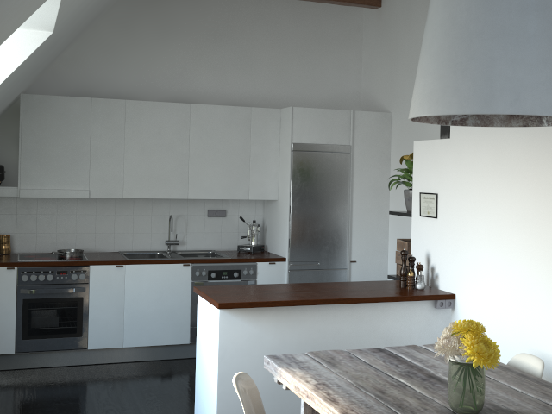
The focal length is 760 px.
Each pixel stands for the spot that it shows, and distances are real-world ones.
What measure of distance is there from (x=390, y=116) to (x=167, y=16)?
2.43 m

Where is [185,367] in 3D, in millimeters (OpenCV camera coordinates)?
(-791, 1403, 6816)

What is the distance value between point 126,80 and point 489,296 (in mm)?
4282

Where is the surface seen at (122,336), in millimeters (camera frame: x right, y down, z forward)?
(-1347, 1142, 6907)

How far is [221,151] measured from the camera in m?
7.39

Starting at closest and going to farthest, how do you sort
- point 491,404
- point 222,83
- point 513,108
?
point 513,108, point 491,404, point 222,83

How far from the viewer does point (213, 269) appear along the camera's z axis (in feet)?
23.4

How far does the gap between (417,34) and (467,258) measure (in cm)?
281

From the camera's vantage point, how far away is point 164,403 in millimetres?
5785

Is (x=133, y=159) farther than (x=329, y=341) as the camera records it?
Yes

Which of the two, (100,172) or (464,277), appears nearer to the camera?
(464,277)

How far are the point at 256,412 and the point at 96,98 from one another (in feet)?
13.8

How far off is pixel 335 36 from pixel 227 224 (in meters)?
2.34

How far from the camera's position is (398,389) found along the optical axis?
3.38m

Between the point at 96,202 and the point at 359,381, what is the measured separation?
4602 millimetres

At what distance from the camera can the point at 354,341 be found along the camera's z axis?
5099 mm

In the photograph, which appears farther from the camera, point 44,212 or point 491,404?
point 44,212

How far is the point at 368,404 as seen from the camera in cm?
316

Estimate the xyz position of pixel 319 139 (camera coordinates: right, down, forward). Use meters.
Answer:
(0.42, -0.66, 7.38)

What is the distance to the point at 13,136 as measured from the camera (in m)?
7.24

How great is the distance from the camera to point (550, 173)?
14.1 feet

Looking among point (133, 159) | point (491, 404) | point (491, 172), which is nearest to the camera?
point (491, 404)

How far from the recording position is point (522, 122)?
10.7ft
